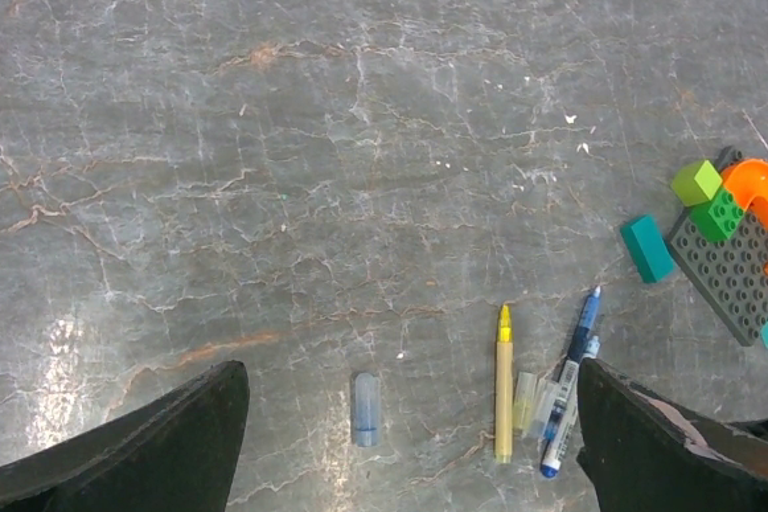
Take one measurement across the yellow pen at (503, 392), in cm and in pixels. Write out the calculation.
Physical span ≈ 10.5 cm
Endpoints: (503, 304), (503, 462)
Apparent span = 462 - 304 = 158 px
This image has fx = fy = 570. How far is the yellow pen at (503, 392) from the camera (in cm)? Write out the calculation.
Distance from the camera = focal length · physical span / apparent span = 570 · 10.5 / 158 = 37.9 cm
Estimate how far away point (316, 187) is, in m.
0.35
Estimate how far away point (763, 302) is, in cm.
50.1
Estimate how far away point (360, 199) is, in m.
0.36
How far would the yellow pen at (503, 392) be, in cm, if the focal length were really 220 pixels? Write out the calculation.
Distance from the camera = focal length · physical span / apparent span = 220 · 10.5 / 158 = 14.6 cm
